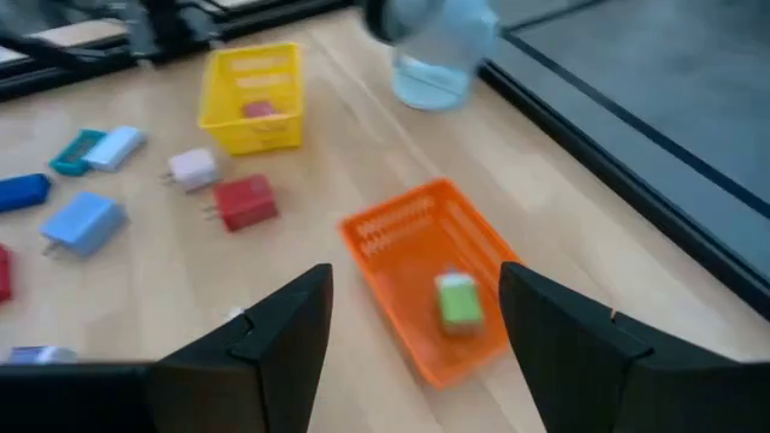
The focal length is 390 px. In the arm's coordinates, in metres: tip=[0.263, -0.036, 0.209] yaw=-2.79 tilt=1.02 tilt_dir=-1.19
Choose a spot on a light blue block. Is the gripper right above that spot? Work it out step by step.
Light blue block: at (84, 224)
Going straight down, the gripper lands at: (413, 427)
Offset right in the image ~ -0.311 m
Offset up in the image ~ 0.169 m
Image right, in the arm's axes = (cos(yaw), sin(yaw)) = (cos(-2.79), sin(-2.79)) = (-0.939, -0.344)
Image up, in the arm's axes = (-sin(yaw), cos(yaw)) = (0.344, -0.939)
Move = offset right * image right + offset up * image up = -0.311 * (-0.939, -0.344) + 0.169 * (0.344, -0.939) = (0.350, -0.052) m
Goal = tip + move = (0.263, -0.036) + (0.350, -0.052) = (0.613, -0.088) m
Length of the move = sqrt(0.350**2 + (-0.052)**2) = 0.354 m
Lined up (within 0.02 m)? 0.354 >= 0.02, so no
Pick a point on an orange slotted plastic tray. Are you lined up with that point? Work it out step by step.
Orange slotted plastic tray: at (421, 236)
Going straight down, the gripper lands at: (413, 427)
Offset right in the image ~ 0.016 m
Offset up in the image ~ 0.168 m
Image right, in the arm's axes = (cos(yaw), sin(yaw)) = (cos(-2.79), sin(-2.79)) = (-0.939, -0.344)
Image up, in the arm's axes = (-sin(yaw), cos(yaw)) = (0.344, -0.939)
Move = offset right * image right + offset up * image up = 0.016 * (-0.939, -0.344) + 0.168 * (0.344, -0.939) = (0.043, -0.163) m
Goal = tip + move = (0.263, -0.036) + (0.043, -0.163) = (0.306, -0.199) m
Length of the move = sqrt(0.043**2 + (-0.163)**2) = 0.169 m
Lined up (within 0.02 m)? 0.169 >= 0.02, so no
